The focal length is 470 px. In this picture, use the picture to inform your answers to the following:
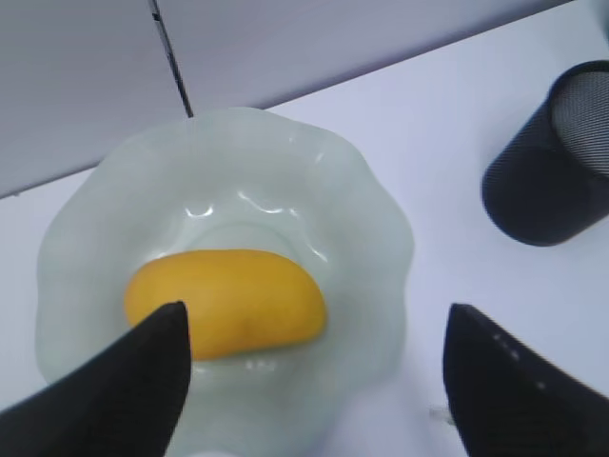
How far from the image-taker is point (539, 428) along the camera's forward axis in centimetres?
7.4

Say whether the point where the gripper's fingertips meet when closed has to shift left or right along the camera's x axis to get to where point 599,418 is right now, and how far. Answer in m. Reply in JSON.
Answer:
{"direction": "right", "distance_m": 0.041}

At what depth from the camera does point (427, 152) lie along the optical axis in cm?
35.5

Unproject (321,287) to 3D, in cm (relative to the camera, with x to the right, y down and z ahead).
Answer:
(1.1, 5.1, 30.8)

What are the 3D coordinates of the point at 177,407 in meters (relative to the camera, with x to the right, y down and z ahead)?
(-0.030, 0.047, 0.111)

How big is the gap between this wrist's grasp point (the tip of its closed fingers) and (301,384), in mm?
184

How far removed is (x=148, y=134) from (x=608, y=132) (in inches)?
10.48

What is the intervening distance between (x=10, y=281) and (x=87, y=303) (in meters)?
0.084

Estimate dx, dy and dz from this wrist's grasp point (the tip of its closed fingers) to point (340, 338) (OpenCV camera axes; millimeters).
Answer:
(19, 44, 172)

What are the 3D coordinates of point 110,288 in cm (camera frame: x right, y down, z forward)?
(-11.6, 4.7, 28.3)

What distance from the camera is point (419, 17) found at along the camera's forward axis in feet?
1.170

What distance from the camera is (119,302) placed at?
0.284 m

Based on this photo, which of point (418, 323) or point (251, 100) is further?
point (251, 100)

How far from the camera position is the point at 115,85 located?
0.288 metres

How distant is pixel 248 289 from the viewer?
10.38 inches

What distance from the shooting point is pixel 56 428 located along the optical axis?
0.220ft

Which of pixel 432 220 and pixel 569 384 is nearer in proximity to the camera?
pixel 569 384

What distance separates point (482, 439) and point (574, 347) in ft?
0.818

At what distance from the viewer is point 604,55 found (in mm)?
390

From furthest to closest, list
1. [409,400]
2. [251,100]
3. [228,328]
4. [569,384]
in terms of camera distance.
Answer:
[251,100], [409,400], [228,328], [569,384]

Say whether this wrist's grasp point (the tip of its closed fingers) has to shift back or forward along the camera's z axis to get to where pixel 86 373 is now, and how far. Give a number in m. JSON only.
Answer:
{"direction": "back", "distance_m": 0.036}

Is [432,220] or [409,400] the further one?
[432,220]

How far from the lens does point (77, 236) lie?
27.3cm

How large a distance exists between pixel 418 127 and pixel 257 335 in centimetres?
20.4

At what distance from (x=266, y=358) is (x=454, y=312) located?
0.203 m

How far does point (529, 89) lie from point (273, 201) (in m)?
0.226

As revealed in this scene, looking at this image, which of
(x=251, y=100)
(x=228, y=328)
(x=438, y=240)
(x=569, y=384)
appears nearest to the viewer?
(x=569, y=384)
